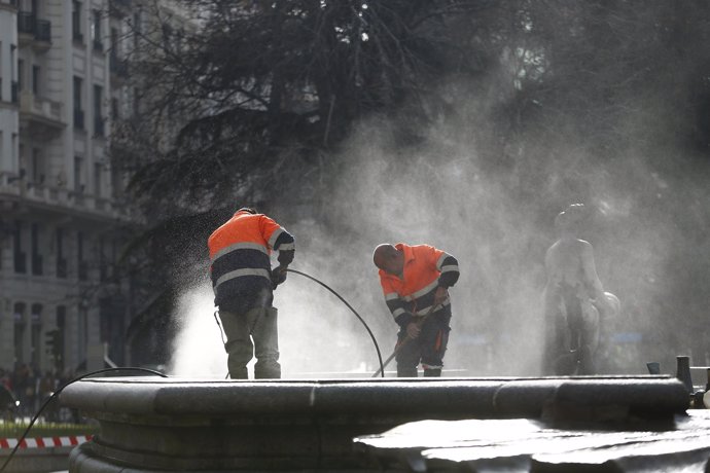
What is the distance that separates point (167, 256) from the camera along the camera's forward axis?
27.8 metres

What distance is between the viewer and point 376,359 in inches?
973

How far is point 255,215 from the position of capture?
38.7ft

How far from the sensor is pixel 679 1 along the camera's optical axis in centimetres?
2894

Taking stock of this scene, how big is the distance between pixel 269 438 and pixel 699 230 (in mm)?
21820

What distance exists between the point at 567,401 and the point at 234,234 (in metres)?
6.16

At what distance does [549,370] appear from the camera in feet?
48.0

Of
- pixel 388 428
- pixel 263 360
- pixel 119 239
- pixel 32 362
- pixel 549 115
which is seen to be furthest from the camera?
pixel 32 362

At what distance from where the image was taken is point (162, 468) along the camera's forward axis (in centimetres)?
735

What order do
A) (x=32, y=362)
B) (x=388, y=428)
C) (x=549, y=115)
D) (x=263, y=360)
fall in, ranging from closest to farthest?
(x=388, y=428) < (x=263, y=360) < (x=549, y=115) < (x=32, y=362)

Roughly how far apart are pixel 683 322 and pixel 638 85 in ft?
13.2

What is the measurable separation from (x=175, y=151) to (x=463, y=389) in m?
22.0

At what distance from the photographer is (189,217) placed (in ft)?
89.9

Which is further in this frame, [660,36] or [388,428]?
[660,36]

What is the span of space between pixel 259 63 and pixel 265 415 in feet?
70.0

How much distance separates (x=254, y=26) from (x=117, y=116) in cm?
427

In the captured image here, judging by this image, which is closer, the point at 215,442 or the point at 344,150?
the point at 215,442

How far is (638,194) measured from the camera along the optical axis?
27438 millimetres

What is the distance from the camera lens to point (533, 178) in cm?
2683

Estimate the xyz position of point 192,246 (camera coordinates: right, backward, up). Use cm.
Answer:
(-258, -2722, -16)

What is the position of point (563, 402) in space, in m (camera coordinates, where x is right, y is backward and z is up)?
(0.69, -5.68, -0.55)

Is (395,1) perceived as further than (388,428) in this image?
Yes

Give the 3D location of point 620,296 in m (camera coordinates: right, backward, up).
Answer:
(4.32, -27.73, -0.98)
